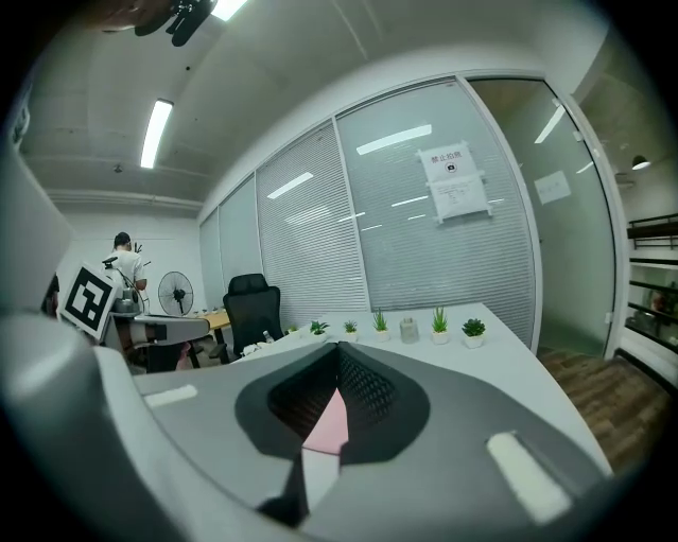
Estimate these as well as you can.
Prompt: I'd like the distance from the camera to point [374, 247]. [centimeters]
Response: approx. 104.1 cm

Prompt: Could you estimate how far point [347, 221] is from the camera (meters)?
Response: approx. 1.105 m

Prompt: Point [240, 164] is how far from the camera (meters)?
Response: approx. 1.746 m

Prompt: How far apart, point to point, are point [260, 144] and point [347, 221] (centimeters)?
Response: approx. 161.5 cm

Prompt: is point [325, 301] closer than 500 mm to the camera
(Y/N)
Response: N

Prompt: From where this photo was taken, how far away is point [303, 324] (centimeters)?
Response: approx. 139.1 cm

